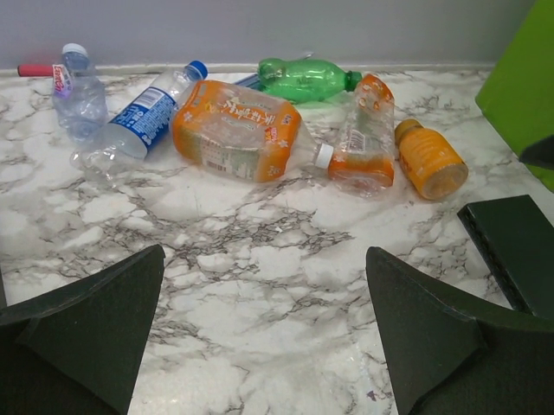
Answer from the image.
1. Which is positioned closer to the gripper's fingertips, the blue cap @ (195, 64) or the label @ (144, 117)?
label
2. When the label @ (144, 117) is moved to the bottle @ (431, 164), does it go right or left in the photo?
right
3. Judging by the image, which way, down or up, should the blue cap @ (195, 64) go to reach the bottle @ (431, 164)?
down
